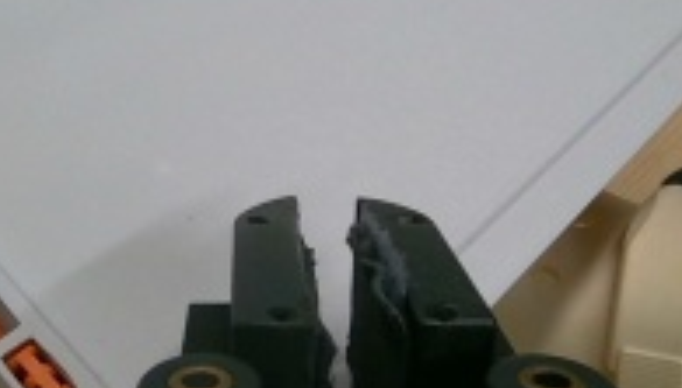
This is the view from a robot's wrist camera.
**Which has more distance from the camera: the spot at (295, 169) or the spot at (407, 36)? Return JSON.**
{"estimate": "spot at (407, 36)"}

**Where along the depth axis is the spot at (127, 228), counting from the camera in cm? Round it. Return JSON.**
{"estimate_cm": 10}

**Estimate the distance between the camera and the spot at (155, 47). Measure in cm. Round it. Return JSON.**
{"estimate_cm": 12}

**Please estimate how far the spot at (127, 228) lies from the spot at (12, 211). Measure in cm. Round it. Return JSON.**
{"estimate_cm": 2}

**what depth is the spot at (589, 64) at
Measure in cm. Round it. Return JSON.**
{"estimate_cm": 16}

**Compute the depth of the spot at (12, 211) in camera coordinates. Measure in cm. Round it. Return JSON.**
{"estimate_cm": 11}

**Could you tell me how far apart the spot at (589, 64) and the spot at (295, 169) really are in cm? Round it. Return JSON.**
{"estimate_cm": 7}

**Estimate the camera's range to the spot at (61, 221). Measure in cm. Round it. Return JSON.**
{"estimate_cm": 11}

